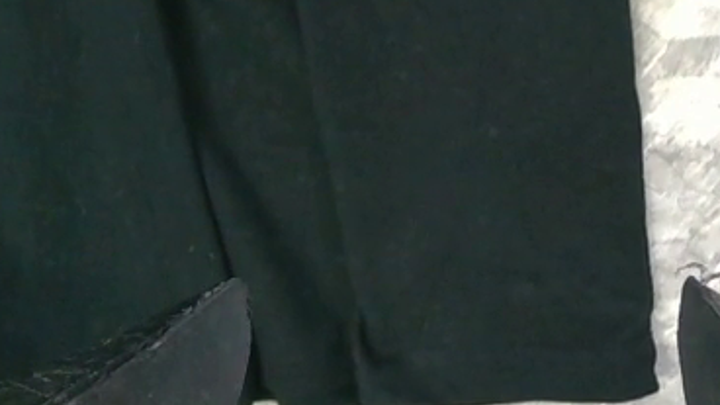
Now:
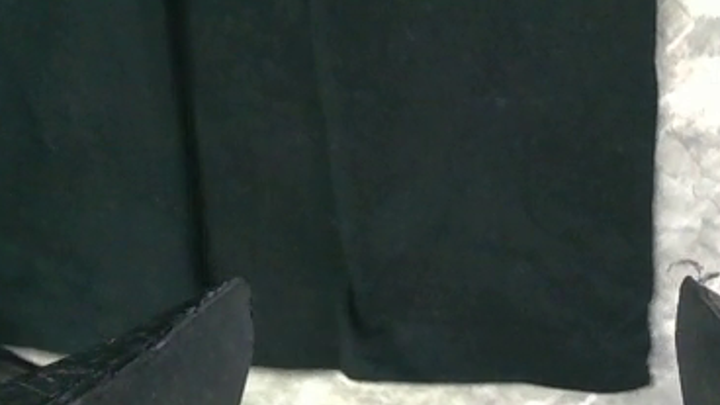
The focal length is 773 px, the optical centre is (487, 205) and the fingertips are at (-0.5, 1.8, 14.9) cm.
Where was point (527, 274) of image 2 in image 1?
[530, 295]
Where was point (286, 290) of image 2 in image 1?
[301, 329]
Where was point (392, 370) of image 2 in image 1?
[407, 398]
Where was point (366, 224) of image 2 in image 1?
[373, 257]
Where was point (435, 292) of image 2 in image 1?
[444, 319]
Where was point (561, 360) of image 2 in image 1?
[569, 375]
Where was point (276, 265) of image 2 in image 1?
[290, 304]
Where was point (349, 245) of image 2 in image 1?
[357, 279]
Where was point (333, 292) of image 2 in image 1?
[346, 326]
